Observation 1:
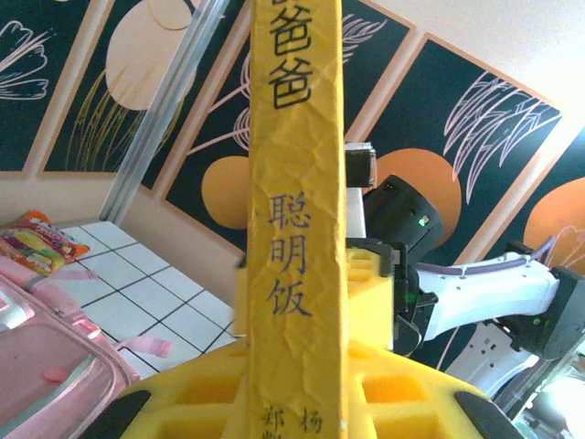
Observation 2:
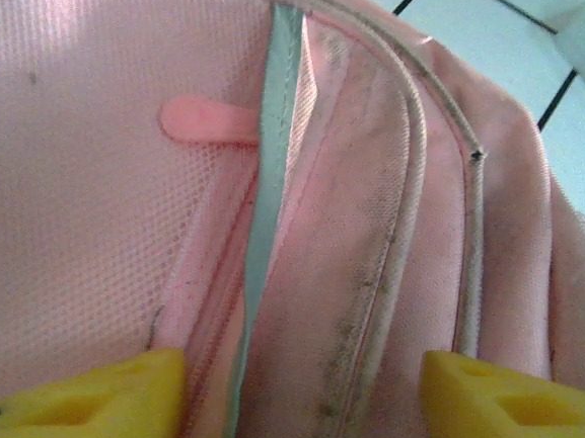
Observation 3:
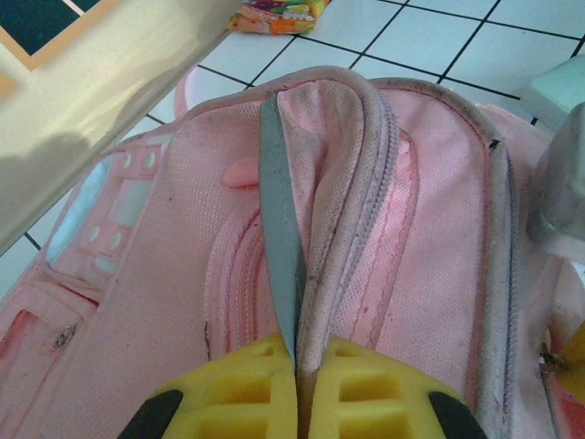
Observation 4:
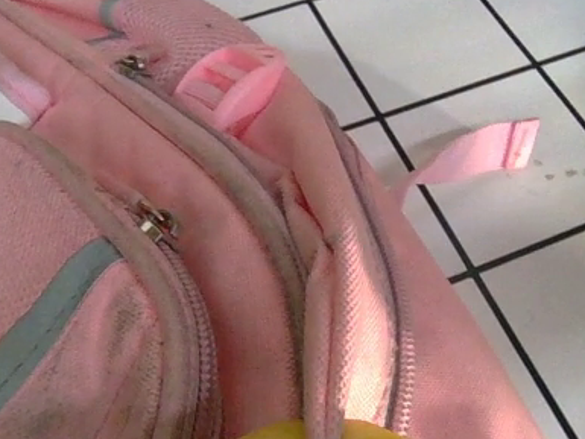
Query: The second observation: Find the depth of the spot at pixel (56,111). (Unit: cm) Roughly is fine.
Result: ~11 centimetres.
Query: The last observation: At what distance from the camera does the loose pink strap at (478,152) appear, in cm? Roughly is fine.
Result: ~30 centimetres.
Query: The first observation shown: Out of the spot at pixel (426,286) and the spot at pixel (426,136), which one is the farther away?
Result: The spot at pixel (426,136).
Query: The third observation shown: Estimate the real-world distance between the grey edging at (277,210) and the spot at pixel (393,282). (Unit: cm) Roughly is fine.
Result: ~4 centimetres.
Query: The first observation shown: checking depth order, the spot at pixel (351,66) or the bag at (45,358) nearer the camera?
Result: The bag at (45,358).
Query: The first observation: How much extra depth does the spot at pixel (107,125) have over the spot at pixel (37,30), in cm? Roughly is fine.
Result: ~23 centimetres.
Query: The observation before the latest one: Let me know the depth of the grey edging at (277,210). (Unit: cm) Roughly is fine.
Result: ~10 centimetres.
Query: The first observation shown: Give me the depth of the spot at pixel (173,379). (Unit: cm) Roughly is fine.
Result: ~7 centimetres.
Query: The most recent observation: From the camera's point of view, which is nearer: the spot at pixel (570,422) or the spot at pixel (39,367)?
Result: The spot at pixel (39,367).
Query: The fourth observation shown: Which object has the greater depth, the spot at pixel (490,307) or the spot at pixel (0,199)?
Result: The spot at pixel (490,307).
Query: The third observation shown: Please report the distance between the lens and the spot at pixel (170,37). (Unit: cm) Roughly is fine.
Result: ~48 centimetres.
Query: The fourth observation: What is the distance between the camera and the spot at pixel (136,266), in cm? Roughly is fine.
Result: ~14 centimetres.
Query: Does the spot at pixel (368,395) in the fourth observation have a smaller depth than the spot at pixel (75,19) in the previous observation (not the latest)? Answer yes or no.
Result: Yes.
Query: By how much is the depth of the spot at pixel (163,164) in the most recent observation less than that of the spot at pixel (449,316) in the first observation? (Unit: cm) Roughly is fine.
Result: 19 centimetres.
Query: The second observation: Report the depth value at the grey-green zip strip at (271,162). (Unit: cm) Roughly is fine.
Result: ~10 centimetres.
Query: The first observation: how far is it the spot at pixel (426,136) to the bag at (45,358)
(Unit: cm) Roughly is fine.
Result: ~74 centimetres.
